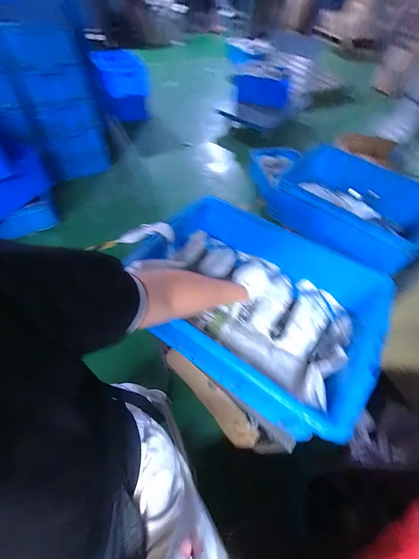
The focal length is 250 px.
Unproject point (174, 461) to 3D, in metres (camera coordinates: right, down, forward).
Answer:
(-0.064, 0.330, 0.458)

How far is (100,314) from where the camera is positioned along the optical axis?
279 mm

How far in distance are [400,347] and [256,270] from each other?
0.612 m

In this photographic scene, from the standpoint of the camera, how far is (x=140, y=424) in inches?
17.56

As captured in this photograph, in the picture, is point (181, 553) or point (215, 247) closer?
point (181, 553)

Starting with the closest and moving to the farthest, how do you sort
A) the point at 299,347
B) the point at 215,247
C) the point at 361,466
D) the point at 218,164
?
the point at 299,347
the point at 215,247
the point at 361,466
the point at 218,164

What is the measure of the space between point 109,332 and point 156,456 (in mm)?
285

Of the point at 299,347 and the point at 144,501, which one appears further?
the point at 299,347

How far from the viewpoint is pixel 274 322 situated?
23.57 inches

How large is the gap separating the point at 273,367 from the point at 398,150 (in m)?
1.911

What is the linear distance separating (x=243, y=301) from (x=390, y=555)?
43.3 centimetres

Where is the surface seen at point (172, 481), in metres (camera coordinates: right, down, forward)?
(-0.062, 0.341, 0.426)

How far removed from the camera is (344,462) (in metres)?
0.848

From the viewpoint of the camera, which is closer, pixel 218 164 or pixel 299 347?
pixel 299 347

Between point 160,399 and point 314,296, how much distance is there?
68.3 centimetres

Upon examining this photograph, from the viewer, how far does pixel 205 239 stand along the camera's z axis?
2.299ft

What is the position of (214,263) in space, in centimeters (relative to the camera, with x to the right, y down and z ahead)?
(1.2, -4.2, 67.3)

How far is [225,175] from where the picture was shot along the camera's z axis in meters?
2.116

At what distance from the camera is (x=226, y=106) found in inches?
92.64

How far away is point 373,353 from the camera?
44.3 cm

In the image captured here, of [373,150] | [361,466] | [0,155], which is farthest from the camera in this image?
[373,150]

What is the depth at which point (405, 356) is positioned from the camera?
2.663 ft

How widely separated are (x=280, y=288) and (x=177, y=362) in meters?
0.425
